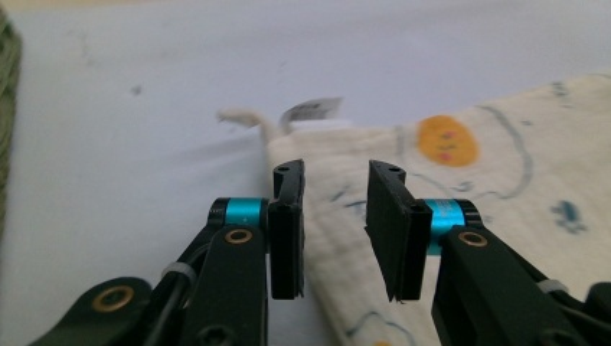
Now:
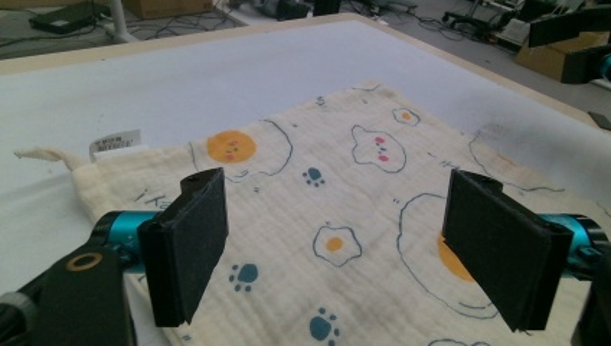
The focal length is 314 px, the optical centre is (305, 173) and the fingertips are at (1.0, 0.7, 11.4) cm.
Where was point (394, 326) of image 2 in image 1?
out of view
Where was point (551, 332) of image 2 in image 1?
out of view
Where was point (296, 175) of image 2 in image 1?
[540, 207]
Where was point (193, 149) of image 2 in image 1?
[401, 136]
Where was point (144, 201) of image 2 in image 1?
[343, 203]
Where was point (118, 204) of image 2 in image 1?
[313, 201]
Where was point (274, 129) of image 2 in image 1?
[498, 123]
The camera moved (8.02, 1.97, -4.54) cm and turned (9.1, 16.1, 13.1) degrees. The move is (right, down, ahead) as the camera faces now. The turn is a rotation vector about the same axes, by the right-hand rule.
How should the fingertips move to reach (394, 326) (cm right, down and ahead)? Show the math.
In image 1: out of view, so can't triangulate
Estimated depth: about 15.4 cm
Right of the camera = (x - centre x) * depth / focal length = (394 - 305) * 15.4 / 314 = 4.4 cm
Down from the camera = (y - centre y) * depth / focal length = (326 - 173) * 15.4 / 314 = 7.5 cm
From the fingertips = (right, down, depth) - fingertips = (4.4, 7.5, 15.4) - (1.0, 0.7, 11.4) = (3.4, 6.8, 4.0) cm
If I closed now, would that point be between the fingertips? no
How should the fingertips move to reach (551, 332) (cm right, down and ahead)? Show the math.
In image 1: out of view, so can't triangulate
Estimated depth: about 16.6 cm
Right of the camera = (x - centre x) * depth / focal length = (551 - 305) * 16.6 / 314 = 13.0 cm
Down from the camera = (y - centre y) * depth / focal length = (332 - 173) * 16.6 / 314 = 8.4 cm
From the fingertips = (right, down, depth) - fingertips = (13.0, 8.4, 16.6) - (1.0, 0.7, 11.4) = (12.0, 7.7, 5.2) cm
If I closed now, would that point be between the fingertips? no
